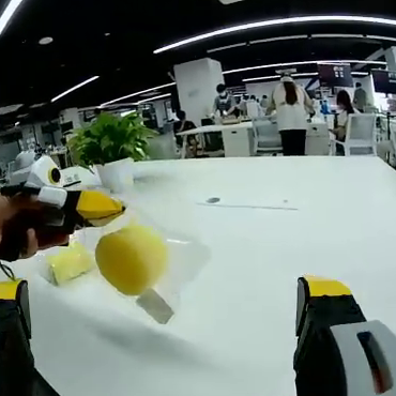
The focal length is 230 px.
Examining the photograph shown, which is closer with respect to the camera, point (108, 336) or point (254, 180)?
point (108, 336)

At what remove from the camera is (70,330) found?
0.831 feet

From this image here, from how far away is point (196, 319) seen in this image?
28.0cm

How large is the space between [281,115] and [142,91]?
13.000 ft

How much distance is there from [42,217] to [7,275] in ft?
1.064

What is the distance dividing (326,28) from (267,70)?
246.7 centimetres

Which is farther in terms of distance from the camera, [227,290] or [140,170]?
[140,170]

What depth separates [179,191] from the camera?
0.803 meters

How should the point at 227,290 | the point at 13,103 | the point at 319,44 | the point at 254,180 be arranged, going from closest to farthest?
the point at 227,290, the point at 254,180, the point at 13,103, the point at 319,44

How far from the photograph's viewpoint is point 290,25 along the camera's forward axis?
3195 millimetres

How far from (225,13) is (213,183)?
3.399m

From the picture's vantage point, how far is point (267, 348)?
0.718ft

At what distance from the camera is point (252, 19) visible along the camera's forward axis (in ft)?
9.333

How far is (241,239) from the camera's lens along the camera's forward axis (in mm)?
461

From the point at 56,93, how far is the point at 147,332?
19.499 ft

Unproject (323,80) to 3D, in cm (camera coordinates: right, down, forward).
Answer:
(183.2, -156.1, 249.0)

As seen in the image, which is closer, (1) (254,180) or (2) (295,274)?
(2) (295,274)

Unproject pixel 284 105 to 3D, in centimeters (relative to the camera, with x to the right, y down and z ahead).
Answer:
(106.1, -106.8, 239.5)

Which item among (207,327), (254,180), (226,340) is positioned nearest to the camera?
(226,340)

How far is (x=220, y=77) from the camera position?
5.574 metres

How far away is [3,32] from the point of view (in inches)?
57.07

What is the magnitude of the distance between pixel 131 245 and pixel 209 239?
0.950 ft

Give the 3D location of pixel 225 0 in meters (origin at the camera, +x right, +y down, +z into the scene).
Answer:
(0.451, -2.350, 1.939)
